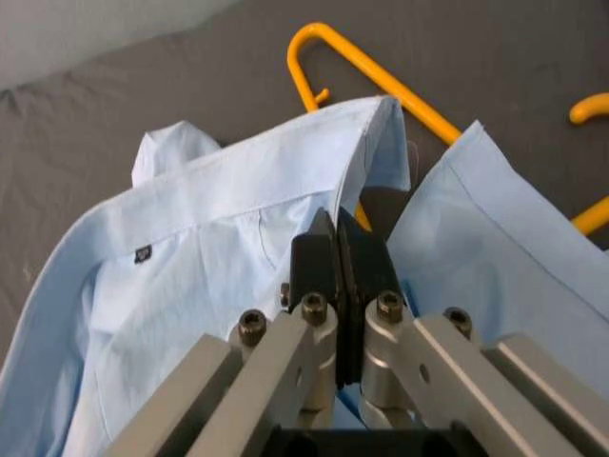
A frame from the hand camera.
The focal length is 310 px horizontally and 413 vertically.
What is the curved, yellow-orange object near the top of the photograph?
It appears to be a plastic clothes hanger.

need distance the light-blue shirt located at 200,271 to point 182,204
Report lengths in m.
0.042 metres

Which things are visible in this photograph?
The photograph shows a light-blue shirt, yellow-orange plastic hanger parts, a dark fabric-like surface and a metal and black gripper.

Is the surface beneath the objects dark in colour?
Yes, it is dark.

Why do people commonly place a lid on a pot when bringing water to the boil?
A lid traps heat and steam, so the water boils sooner.

